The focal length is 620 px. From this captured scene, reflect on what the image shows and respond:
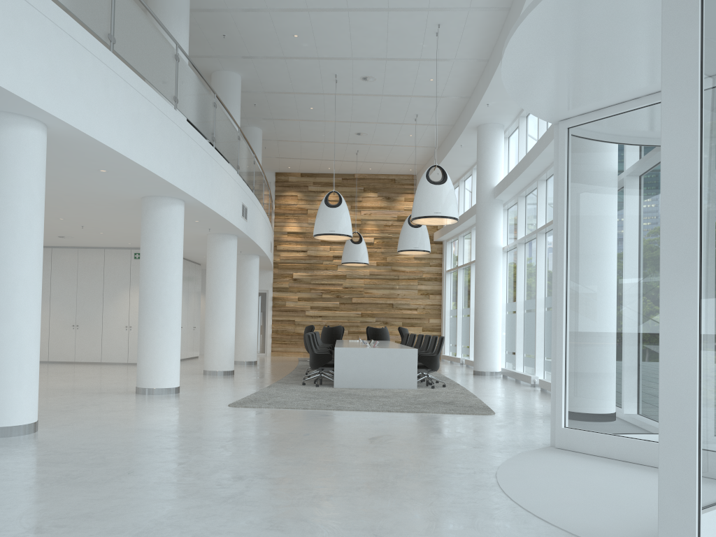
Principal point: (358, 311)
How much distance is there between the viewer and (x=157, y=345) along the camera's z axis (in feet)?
31.6

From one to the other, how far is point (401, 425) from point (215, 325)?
7405mm

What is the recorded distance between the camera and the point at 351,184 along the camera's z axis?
74.2 feet

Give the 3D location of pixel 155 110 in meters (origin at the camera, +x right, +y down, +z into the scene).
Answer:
(-2.69, -2.66, 8.23)

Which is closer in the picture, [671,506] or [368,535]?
[671,506]

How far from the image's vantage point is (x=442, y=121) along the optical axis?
16.7 meters

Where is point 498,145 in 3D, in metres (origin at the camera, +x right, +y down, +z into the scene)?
(3.44, -4.06, 15.12)

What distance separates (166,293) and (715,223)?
8281 mm

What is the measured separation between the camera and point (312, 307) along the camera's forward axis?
22.5 meters

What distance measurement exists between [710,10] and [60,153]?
6.85 metres

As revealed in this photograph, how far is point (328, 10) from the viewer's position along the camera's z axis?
1097 cm

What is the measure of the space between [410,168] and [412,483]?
1836 cm

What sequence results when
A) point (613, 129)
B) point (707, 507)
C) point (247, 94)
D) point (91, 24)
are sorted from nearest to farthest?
point (707, 507)
point (613, 129)
point (91, 24)
point (247, 94)

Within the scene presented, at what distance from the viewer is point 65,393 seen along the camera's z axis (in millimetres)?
9598

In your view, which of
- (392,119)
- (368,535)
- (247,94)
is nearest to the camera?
(368,535)

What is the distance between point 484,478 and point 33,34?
18.2 feet

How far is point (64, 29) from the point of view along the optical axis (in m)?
6.15

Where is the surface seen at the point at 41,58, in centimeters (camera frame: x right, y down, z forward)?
(-296, -237, 580)

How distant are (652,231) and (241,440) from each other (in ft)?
13.6

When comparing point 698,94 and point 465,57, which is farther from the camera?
point 465,57

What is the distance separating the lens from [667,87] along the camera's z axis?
9.80 feet

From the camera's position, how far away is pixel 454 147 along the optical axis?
56.4ft
